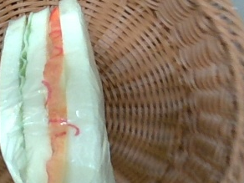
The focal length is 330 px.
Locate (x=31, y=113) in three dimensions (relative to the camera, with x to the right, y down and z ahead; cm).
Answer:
(-4.2, 1.0, 14.8)

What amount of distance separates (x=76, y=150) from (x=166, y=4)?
142 millimetres

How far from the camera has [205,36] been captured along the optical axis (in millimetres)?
232

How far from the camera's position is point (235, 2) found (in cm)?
27.0

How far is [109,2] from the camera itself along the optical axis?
251mm

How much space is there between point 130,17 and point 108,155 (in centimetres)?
13.6

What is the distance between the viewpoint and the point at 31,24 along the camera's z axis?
17.0 centimetres

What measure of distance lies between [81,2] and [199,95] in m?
0.116

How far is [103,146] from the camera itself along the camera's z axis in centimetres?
14.8

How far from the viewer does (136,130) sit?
27.4 centimetres

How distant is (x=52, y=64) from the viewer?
6.26 inches

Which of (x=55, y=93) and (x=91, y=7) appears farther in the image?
(x=91, y=7)

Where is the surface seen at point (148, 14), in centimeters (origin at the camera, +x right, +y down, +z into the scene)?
(2.0, -6.0, 25.8)

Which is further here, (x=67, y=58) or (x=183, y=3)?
(x=183, y=3)

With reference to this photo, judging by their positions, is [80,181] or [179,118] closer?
[80,181]

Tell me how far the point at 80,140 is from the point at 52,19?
0.069 m

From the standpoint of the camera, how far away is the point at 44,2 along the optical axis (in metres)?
0.246
